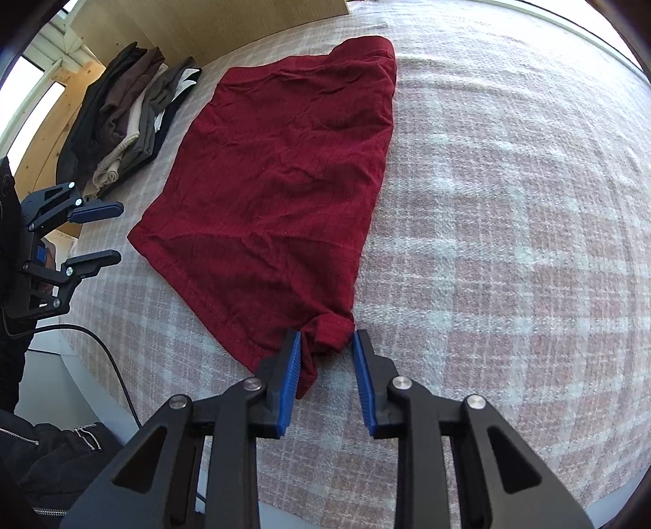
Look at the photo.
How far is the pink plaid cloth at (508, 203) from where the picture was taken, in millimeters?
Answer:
115 mm
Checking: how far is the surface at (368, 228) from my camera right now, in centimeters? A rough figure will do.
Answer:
14 cm
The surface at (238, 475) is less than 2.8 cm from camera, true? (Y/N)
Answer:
N
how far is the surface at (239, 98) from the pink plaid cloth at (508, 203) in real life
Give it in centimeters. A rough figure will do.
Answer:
25 cm
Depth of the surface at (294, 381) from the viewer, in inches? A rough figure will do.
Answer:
4 in
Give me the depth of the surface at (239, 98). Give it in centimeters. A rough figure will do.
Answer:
20 cm
